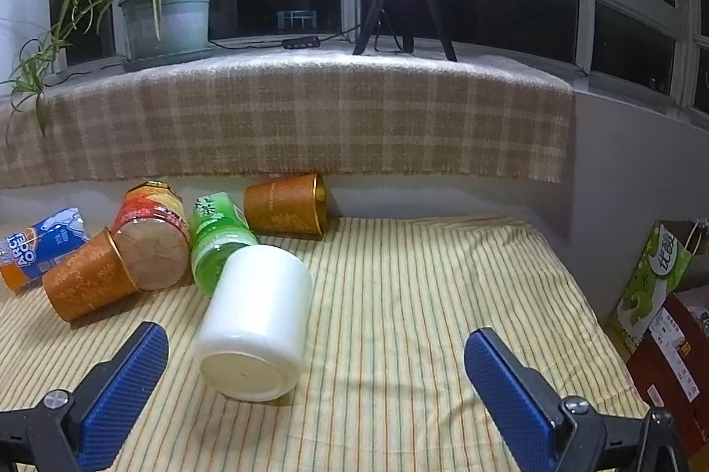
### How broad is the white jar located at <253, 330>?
Around 0.067 meters

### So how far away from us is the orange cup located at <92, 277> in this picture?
Around 0.276 meters

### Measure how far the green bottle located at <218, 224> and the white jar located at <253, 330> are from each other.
Around 0.137 meters

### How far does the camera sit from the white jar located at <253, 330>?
Around 0.206 meters

